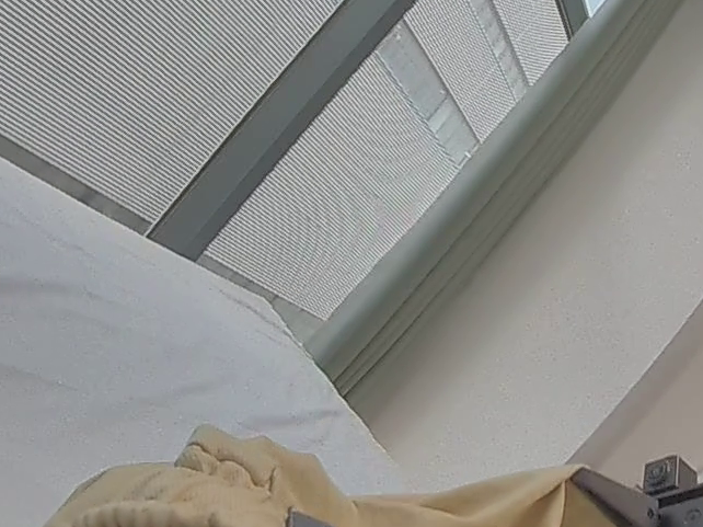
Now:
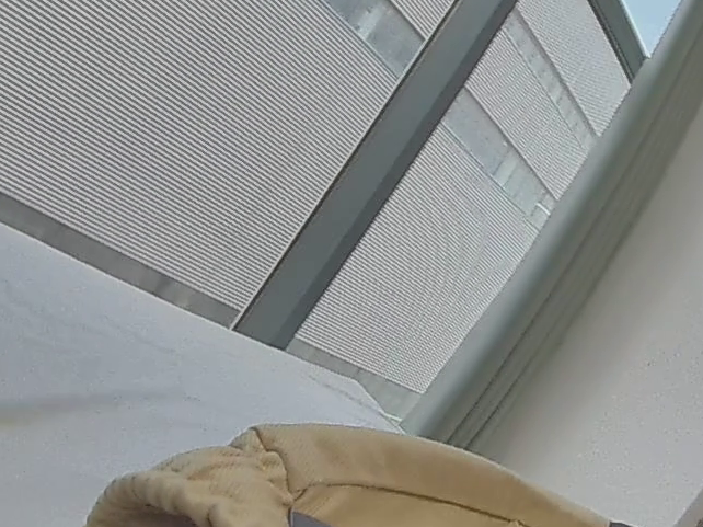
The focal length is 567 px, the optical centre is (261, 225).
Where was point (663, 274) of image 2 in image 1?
[576, 232]
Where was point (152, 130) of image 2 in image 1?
[80, 28]
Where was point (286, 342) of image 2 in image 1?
[195, 255]
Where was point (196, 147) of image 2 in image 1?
[124, 49]
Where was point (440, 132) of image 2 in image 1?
[372, 61]
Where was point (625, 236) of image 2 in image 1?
[544, 191]
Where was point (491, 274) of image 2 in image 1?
[408, 211]
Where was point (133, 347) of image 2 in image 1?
[39, 242]
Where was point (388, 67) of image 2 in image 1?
out of view
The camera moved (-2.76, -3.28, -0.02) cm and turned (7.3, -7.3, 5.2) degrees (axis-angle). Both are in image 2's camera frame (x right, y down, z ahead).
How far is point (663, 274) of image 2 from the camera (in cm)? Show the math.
In image 1: (576, 232)
Lens distortion: too large to triangulate
Depth ≈ 187.6 cm
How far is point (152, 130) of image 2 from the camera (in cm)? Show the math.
In image 1: (80, 28)
Lens distortion: too large to triangulate
Depth ≈ 131.9 cm
